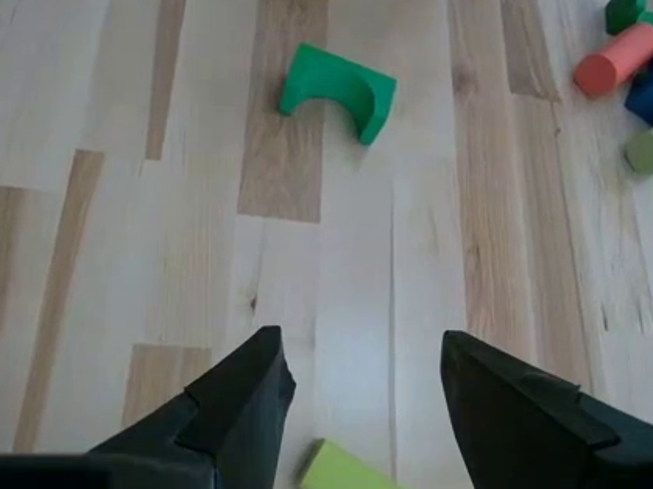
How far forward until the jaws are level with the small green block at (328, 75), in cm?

Roughly 21.3 cm.

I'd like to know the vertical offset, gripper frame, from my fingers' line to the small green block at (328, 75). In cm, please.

Up: 5.5 cm.

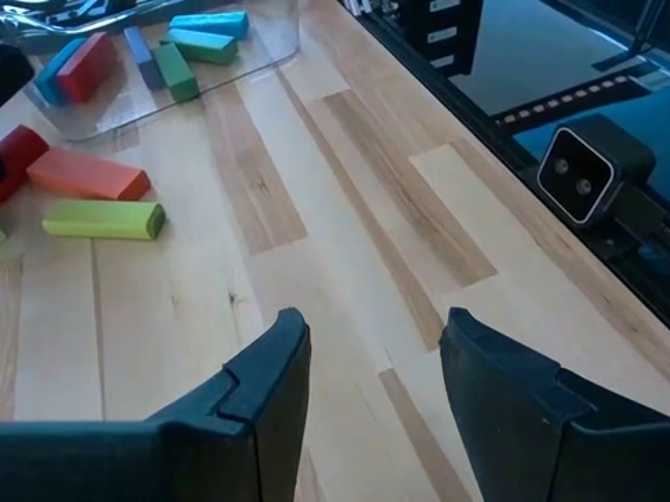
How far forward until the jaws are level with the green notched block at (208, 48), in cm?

Roughly 35.7 cm.

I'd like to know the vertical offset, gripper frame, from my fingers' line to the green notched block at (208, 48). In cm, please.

Up: 9.3 cm.

